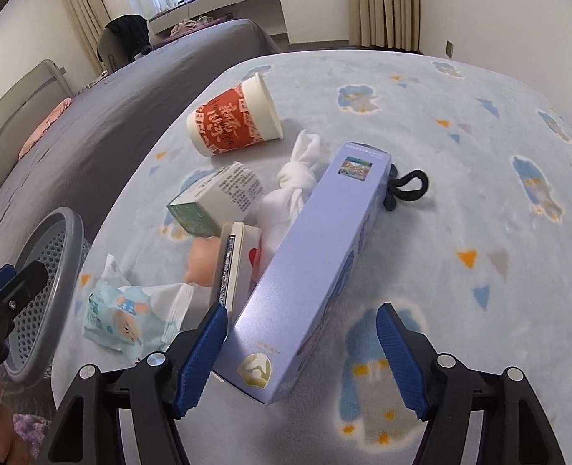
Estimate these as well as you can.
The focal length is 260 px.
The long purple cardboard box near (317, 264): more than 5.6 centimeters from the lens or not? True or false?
true
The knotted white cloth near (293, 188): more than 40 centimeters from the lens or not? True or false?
false
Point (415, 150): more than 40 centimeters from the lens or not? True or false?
false
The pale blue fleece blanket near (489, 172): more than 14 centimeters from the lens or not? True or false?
true
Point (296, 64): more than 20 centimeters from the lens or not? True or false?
true
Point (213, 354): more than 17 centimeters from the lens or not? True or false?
false
